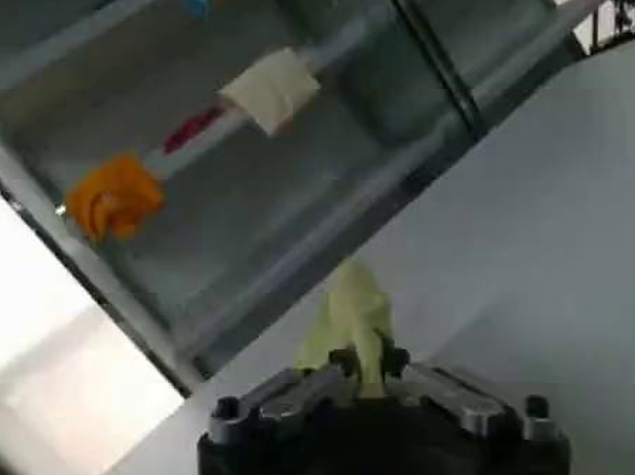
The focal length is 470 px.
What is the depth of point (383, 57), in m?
1.332
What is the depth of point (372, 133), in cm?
162.0
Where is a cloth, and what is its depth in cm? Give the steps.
Location: (116, 197)
Endpoints: (81, 228), (149, 174)
Size in pixels = √((149 − 81)² + (228 − 174)²) = 87 px
Physical size ≈ 18.7 cm
Distance from the camera = focal length × physical size ÷ size in pixels = 470 × 18.7 ÷ 87 = 101.0 cm
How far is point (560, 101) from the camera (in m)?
0.644
